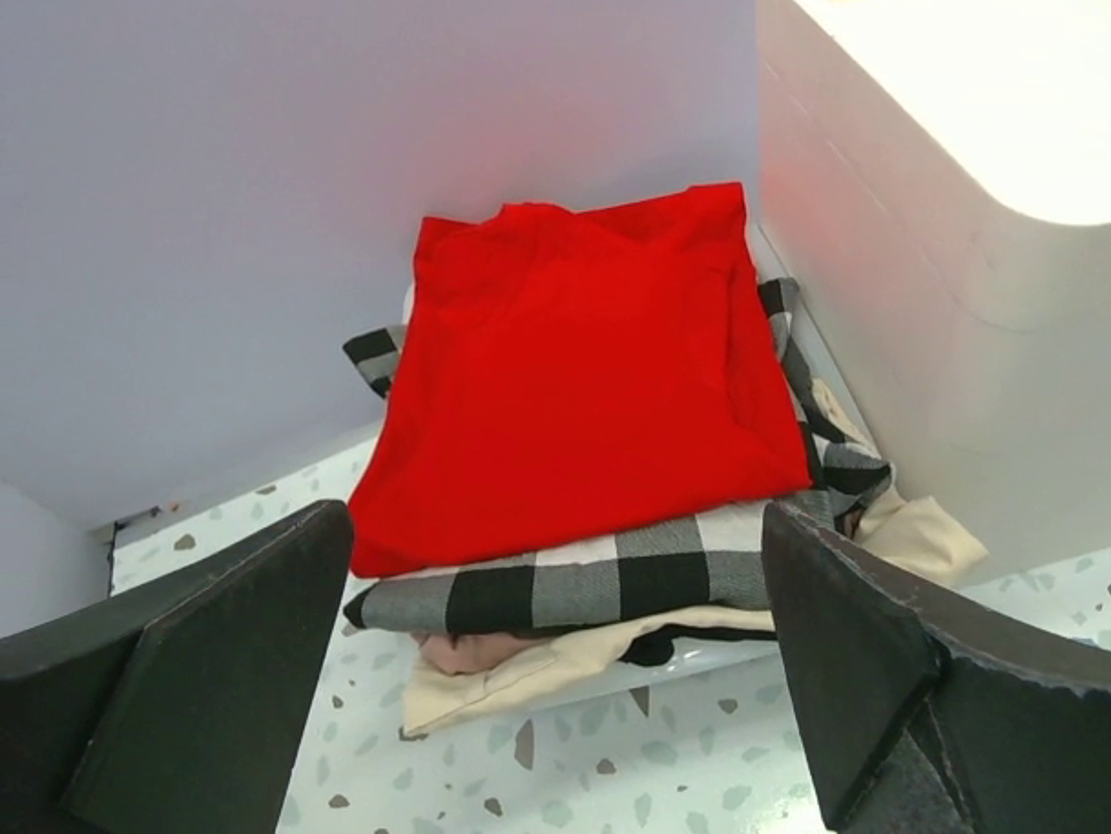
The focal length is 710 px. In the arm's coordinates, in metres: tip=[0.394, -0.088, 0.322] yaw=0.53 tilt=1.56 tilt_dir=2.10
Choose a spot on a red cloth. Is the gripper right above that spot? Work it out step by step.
Red cloth: pixel (588, 387)
Where the gripper would land: (661, 738)
Error right in the picture ≈ -0.033 m
Error up in the picture ≈ 0.203 m
Picture right, in the arm's axes = (cos(yaw), sin(yaw)) = (cos(0.53), sin(0.53)) = (0.863, 0.506)
Picture up, in the arm's axes = (-sin(yaw), cos(yaw)) = (-0.506, 0.863)
Move = error right · picture right + error up · picture up = -0.033 · (0.863, 0.506) + 0.203 · (-0.506, 0.863) = (-0.131, 0.158) m
New position = tip + move = (0.394, -0.088) + (-0.131, 0.158) = (0.263, 0.070) m
Distance to move = √((-0.131)² + 0.158²) = 0.205 m
Lined up (within 0.02 m)? 0.205 ≥ 0.02, so no
